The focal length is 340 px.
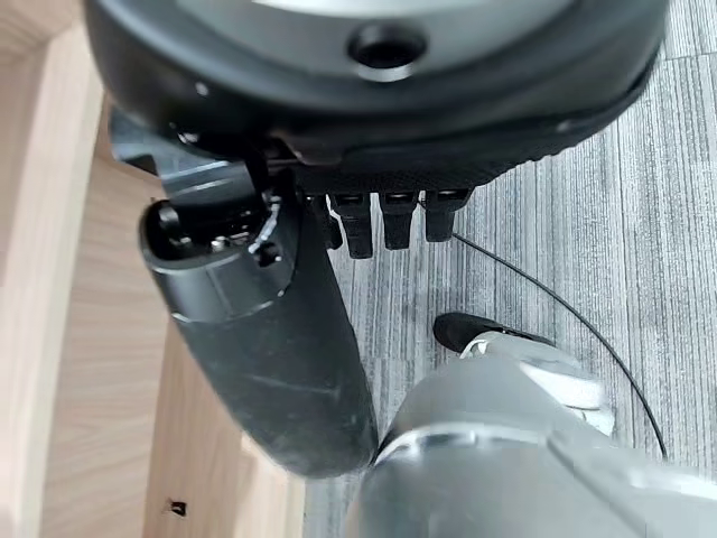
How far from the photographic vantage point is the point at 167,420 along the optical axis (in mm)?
671

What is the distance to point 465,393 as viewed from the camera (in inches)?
5.76

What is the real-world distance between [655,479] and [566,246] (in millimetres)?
517

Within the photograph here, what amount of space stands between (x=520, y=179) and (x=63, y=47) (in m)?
0.633

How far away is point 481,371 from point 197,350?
0.139 m

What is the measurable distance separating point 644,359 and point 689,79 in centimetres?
44.4

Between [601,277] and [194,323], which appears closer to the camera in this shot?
[194,323]

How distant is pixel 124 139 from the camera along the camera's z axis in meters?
0.063

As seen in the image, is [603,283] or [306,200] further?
[603,283]

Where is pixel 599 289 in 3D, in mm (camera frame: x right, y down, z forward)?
(377, 15, 525)

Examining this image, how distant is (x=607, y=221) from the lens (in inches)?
20.99

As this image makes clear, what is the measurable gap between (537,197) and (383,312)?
0.334 meters

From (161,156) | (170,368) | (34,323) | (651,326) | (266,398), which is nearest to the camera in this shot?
(161,156)

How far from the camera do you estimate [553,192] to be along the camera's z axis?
56.6 cm

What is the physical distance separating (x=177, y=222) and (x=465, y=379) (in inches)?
5.54

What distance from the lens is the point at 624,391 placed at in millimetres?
499

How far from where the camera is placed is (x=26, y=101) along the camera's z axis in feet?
1.148

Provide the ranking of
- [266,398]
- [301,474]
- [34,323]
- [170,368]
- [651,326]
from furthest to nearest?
[170,368] → [651,326] → [34,323] → [301,474] → [266,398]

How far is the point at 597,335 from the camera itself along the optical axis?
0.518 meters

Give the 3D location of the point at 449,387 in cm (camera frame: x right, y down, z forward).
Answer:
(4.3, 4.9, 15.6)

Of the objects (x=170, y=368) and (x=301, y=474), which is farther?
(x=170, y=368)

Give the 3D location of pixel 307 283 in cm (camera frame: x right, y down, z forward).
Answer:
(-1.1, 0.1, 7.5)

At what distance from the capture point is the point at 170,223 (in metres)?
0.072
